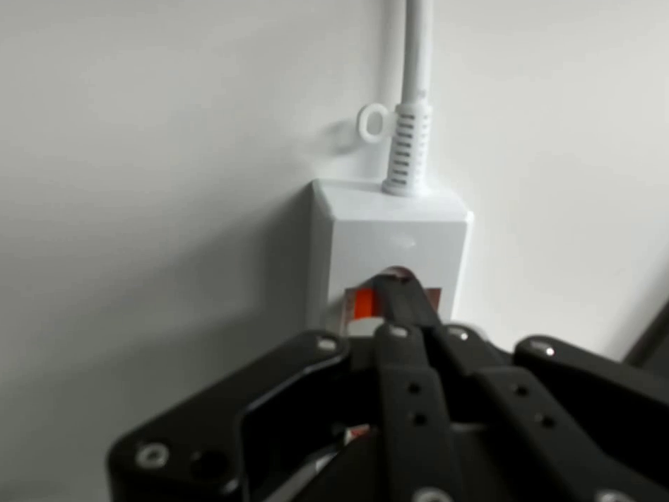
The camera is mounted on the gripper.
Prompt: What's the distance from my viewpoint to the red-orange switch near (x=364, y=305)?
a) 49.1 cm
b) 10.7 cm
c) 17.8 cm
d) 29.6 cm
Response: c)

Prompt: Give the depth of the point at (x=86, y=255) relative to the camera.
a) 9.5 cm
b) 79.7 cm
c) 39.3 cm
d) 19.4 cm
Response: d)

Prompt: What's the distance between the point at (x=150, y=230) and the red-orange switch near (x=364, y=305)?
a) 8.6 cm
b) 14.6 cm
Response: a)

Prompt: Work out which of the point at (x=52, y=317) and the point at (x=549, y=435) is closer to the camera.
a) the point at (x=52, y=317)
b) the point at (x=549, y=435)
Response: b)

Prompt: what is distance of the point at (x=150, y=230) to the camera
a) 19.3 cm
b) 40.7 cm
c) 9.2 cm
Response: a)

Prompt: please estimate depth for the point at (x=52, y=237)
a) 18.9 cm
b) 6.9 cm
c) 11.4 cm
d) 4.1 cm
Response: a)

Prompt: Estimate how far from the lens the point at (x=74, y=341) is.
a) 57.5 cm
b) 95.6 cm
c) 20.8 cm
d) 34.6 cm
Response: c)

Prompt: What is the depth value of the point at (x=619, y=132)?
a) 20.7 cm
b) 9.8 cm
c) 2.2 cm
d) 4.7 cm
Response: a)

